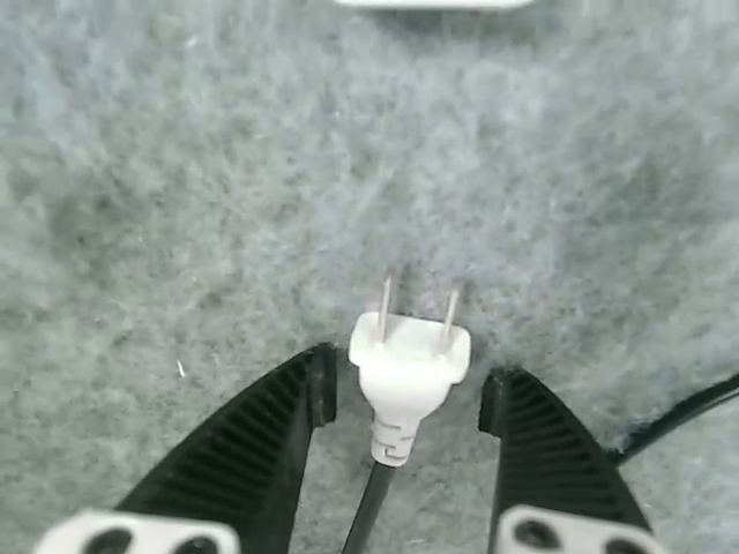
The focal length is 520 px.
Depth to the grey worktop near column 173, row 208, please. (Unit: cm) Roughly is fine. 10 cm
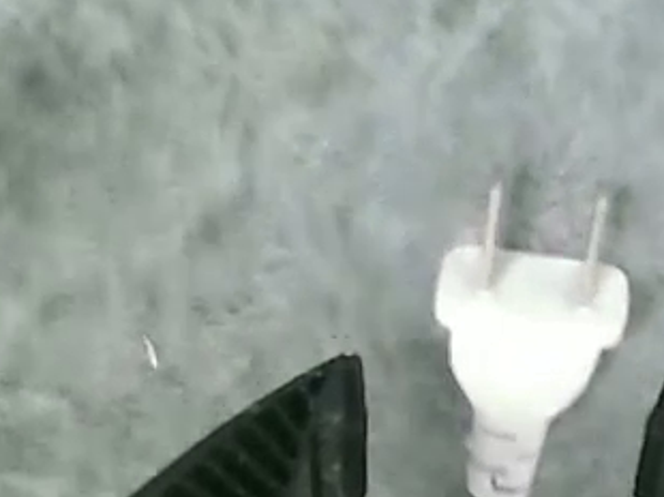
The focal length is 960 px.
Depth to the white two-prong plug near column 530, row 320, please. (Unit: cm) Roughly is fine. 13 cm
